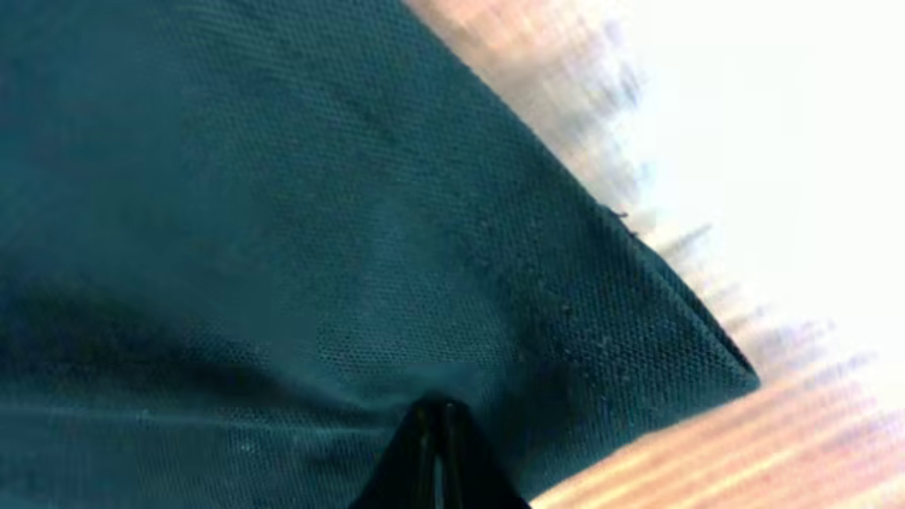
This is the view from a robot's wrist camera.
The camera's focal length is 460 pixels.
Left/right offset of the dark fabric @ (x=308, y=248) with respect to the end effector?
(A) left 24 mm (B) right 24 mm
(A) left 24 mm

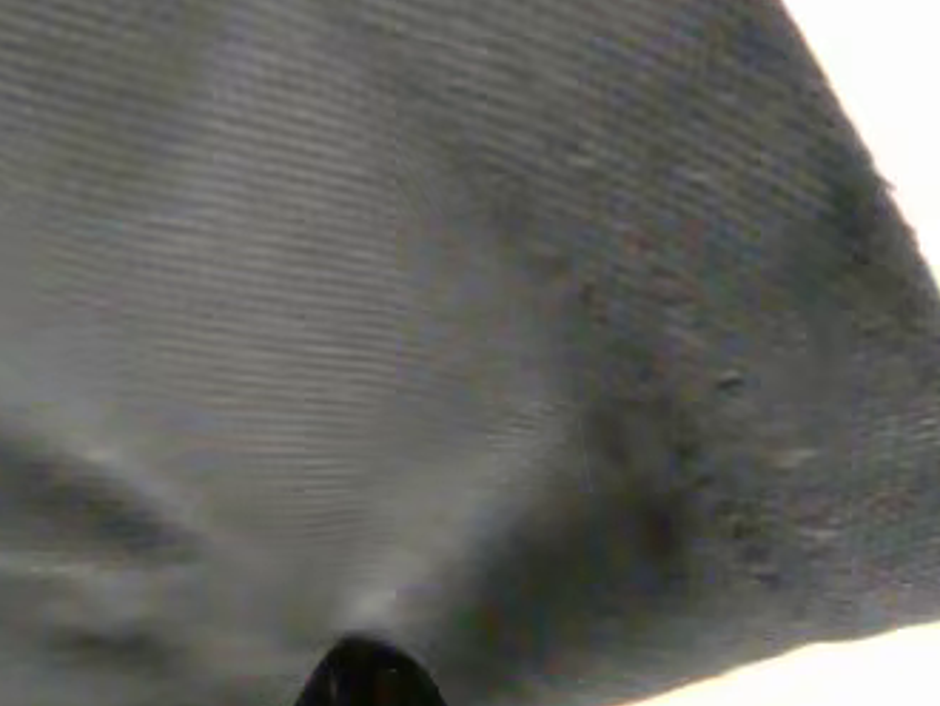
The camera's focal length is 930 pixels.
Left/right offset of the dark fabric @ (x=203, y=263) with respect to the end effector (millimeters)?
left 15 mm

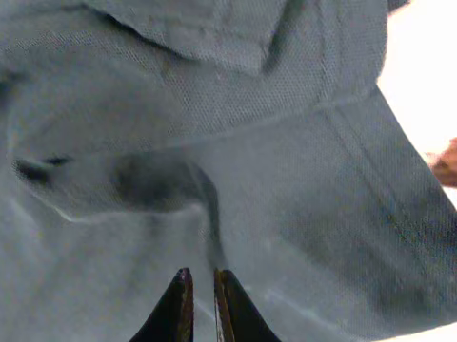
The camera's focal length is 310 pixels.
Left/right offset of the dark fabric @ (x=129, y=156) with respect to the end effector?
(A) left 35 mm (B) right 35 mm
(A) left 35 mm

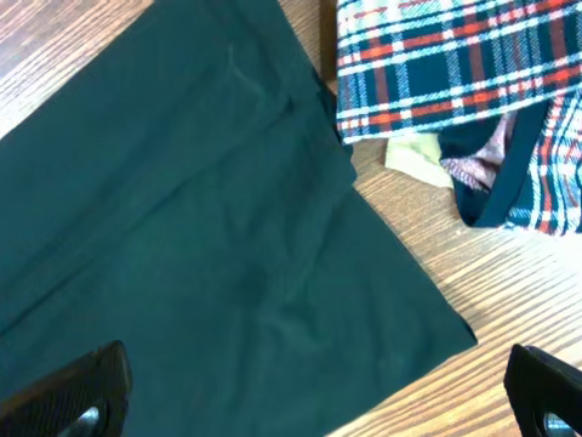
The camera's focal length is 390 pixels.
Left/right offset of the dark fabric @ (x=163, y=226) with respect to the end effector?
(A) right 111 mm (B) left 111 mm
(B) left 111 mm

